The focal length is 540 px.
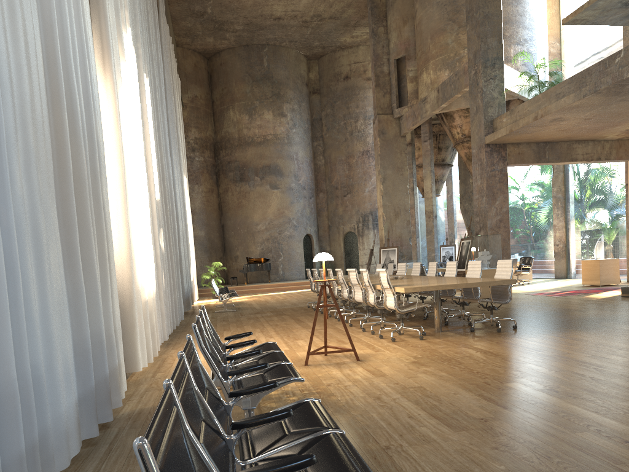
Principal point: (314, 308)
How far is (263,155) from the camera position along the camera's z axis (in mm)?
25899

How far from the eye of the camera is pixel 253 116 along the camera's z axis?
84.5ft

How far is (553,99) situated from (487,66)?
9.73 feet

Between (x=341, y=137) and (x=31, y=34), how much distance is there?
83.0 feet

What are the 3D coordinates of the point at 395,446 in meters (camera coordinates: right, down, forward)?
(0.51, 0.86, 3.37)

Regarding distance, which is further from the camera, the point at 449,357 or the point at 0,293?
the point at 449,357

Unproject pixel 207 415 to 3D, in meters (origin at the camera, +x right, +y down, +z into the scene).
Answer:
(-0.45, 0.45, 2.27)

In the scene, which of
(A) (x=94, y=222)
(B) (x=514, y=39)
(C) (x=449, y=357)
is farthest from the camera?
(B) (x=514, y=39)

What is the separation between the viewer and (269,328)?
33.2ft

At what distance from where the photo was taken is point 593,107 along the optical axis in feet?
35.2

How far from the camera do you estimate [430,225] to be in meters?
20.0

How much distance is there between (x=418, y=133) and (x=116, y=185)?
18.1 metres

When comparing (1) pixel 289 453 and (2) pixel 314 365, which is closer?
(1) pixel 289 453

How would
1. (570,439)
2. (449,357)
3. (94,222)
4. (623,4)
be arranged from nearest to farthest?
(570,439), (94,222), (449,357), (623,4)

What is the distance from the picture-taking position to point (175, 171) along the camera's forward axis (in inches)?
574

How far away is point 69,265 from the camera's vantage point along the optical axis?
357cm

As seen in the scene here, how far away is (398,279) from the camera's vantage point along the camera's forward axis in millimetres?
9881

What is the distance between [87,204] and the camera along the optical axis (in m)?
3.95

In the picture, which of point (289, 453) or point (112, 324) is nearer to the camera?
point (289, 453)

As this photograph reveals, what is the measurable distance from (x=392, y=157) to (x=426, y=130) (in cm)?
155

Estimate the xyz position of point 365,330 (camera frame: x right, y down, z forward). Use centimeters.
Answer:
(82, 34, 874)

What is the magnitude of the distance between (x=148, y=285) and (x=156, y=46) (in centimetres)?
713

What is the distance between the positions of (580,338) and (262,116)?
2201 cm
